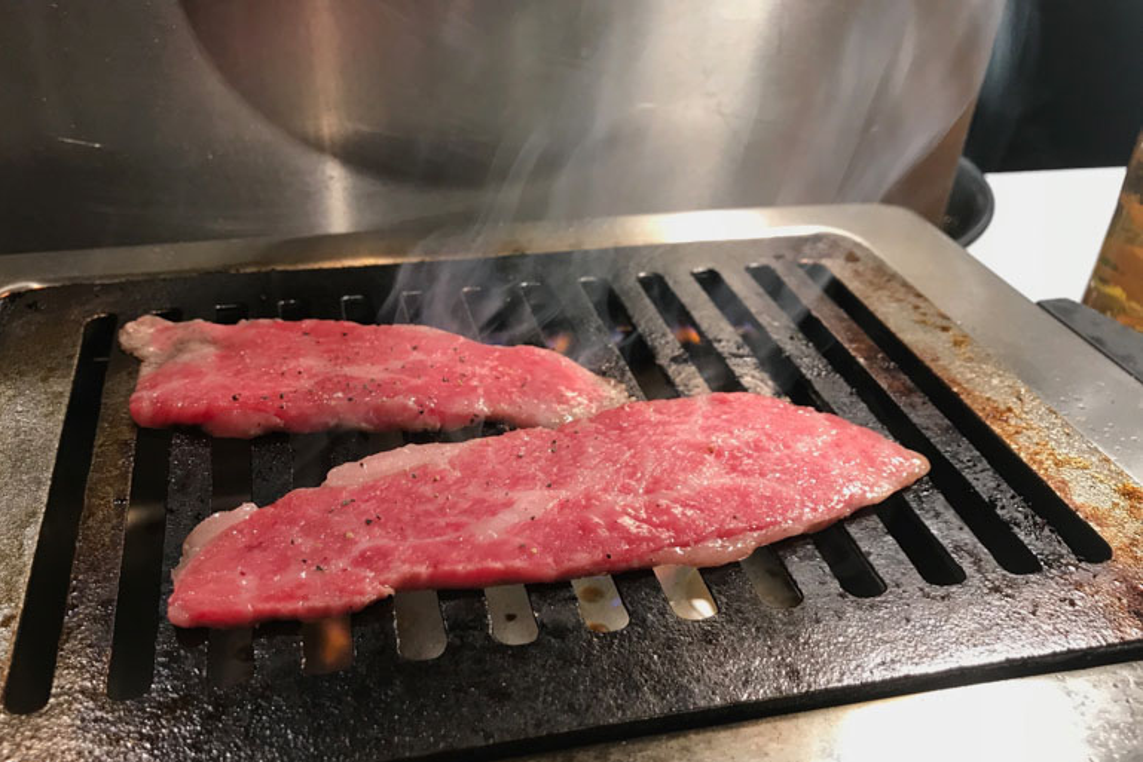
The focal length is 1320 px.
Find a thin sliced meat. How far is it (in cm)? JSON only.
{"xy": [544, 507], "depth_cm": 23.8}
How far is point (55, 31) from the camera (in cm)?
30.2
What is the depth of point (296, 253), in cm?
30.3
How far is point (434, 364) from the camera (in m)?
0.27
